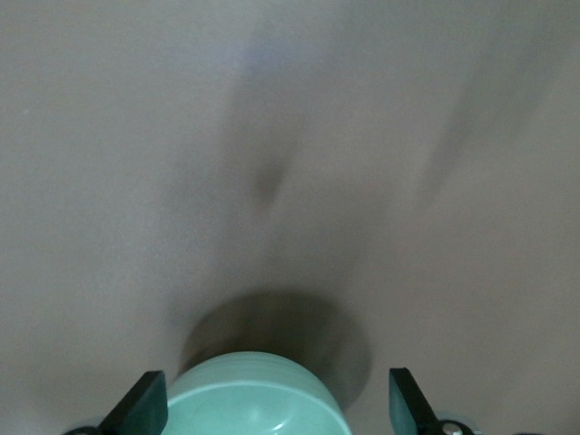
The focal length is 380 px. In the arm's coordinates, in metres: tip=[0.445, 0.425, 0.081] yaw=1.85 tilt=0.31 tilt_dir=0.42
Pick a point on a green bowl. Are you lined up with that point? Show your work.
Green bowl: at (248, 410)
Spot straight below the gripper: (279, 277)
Offset right in the picture ≈ -0.025 m
Offset up in the picture ≈ -0.092 m
Picture right, in the arm's axes = (cos(yaw), sin(yaw)) = (cos(1.85), sin(1.85)) = (-0.276, 0.961)
Picture up, in the arm's axes = (-sin(yaw), cos(yaw)) = (-0.961, -0.276)
Move = offset right × picture right + offset up × picture up = -0.025 × (-0.276, 0.961) + (-0.092) × (-0.961, -0.276) = (0.095, 0.001) m
Target = tip + move = (0.445, 0.425) + (0.095, 0.001) = (0.540, 0.426) m
Length of the move = √(0.095² + 0.001²) = 0.095 m
Lined up (within 0.02 m)? 0.095 ≥ 0.02, so no
